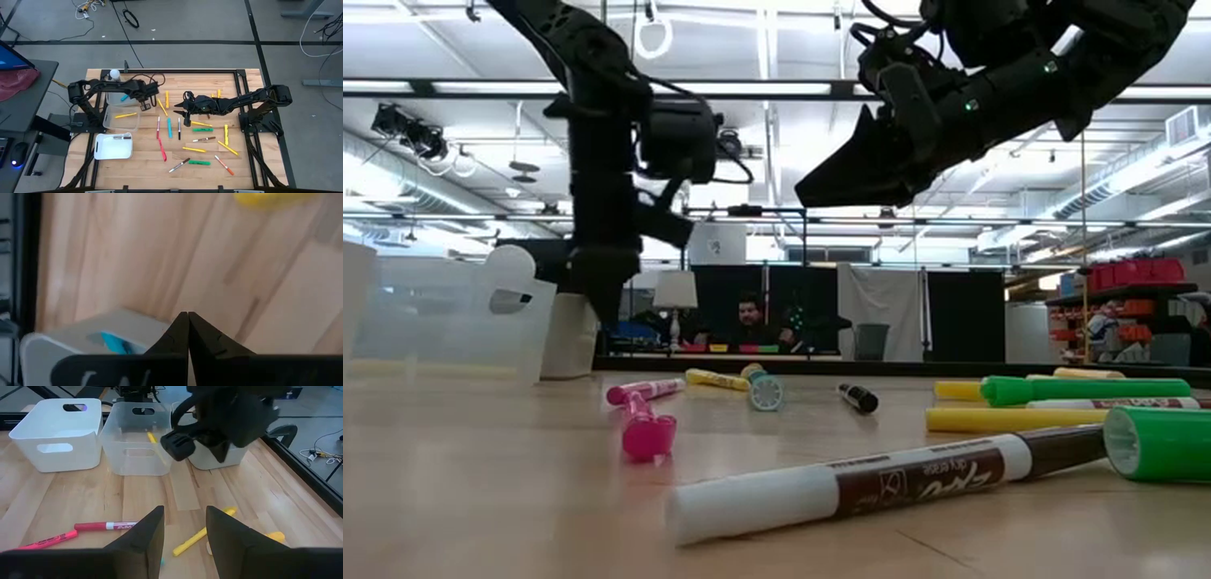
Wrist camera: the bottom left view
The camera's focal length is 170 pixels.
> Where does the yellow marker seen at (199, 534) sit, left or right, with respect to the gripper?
Going by the photo, right.
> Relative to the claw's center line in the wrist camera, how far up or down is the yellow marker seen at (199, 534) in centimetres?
Moving 10.9 cm down aligns it.
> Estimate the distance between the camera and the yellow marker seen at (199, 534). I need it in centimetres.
I'd say 26.2 cm.
